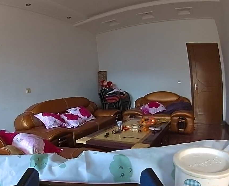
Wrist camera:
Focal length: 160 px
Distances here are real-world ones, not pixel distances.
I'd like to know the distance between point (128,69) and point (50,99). 2.34 m
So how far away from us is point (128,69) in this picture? 4.57 m
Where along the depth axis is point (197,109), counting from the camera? 3.88 m
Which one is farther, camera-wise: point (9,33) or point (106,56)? Point (106,56)
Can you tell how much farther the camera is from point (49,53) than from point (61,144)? 1.23 m
